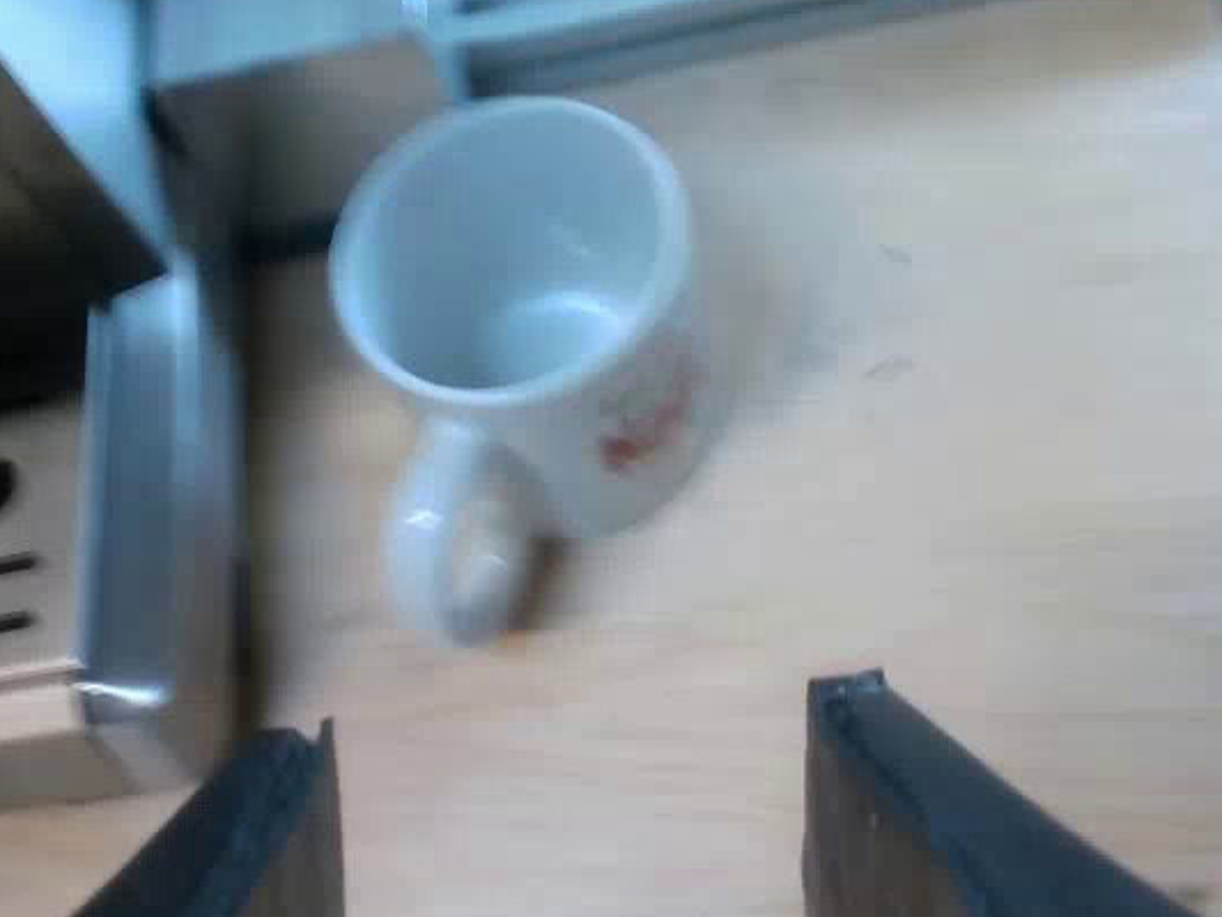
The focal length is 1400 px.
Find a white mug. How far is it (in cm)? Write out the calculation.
Location: (515, 281)
Opposite edges: (480, 105), (568, 537)
Size in the image = sqrt((568 - 480)^2 + (537 - 105)^2) = 441 px
Real size: about 11.6 cm
Distance = focal length * real size / size in the image = 1400 * 11.6 / 441 = 36.8 cm
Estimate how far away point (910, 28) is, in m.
0.433
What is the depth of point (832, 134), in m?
0.425
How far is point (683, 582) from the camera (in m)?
0.380
